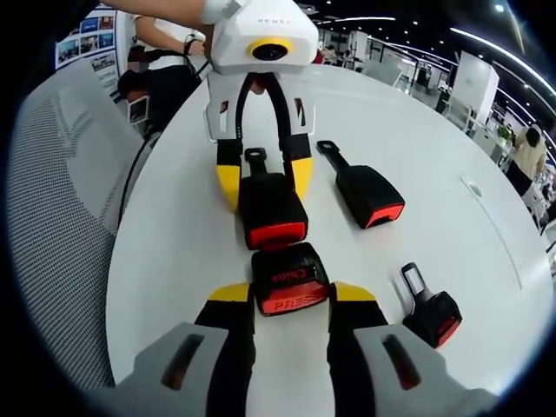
| distance camera to the surface at (241, 248) | 0.15 m |
| est. distance the surface at (414, 87) to the surface at (393, 177) | 6.04 m |
| deeper of the surface at (402, 117) and the surface at (420, 207) | the surface at (402, 117) |
